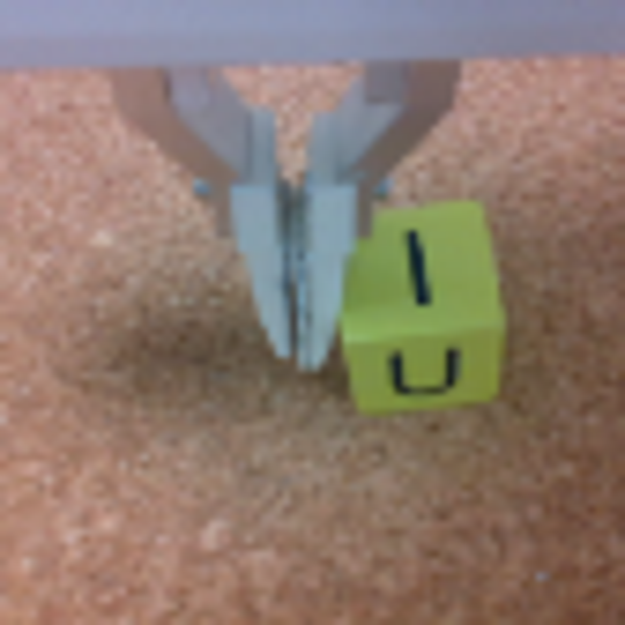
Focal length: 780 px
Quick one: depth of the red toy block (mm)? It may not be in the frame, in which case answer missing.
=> missing
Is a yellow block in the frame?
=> Yep
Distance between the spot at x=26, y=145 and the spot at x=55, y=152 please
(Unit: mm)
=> 12 mm
